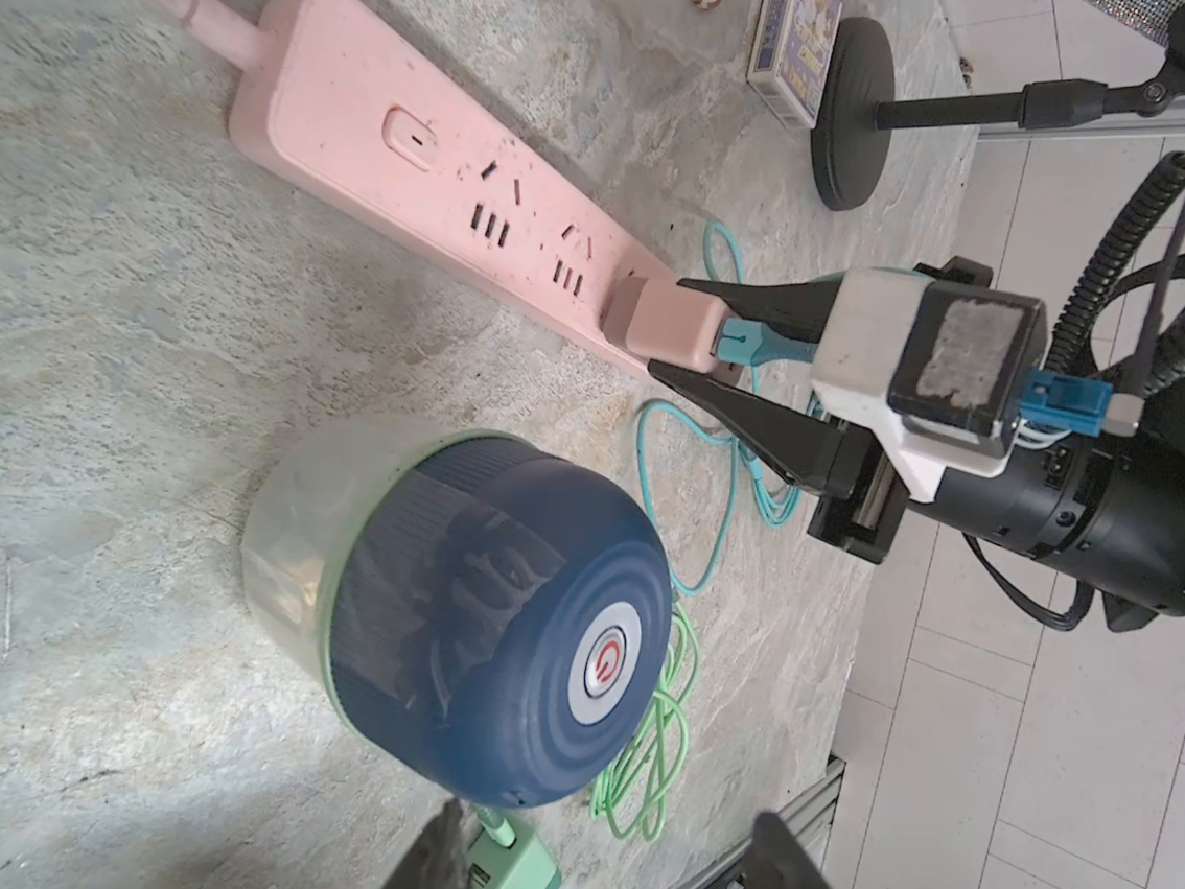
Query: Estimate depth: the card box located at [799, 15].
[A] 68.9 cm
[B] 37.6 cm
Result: [B] 37.6 cm
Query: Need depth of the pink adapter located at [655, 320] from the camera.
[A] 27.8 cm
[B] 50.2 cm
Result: [A] 27.8 cm
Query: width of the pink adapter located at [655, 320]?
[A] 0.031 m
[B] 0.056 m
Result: [A] 0.031 m
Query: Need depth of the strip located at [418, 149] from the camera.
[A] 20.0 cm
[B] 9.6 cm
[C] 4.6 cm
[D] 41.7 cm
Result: [A] 20.0 cm
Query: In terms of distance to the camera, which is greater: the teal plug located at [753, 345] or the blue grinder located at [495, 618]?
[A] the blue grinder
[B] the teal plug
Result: [B] the teal plug
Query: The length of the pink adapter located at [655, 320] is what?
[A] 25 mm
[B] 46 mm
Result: [B] 46 mm
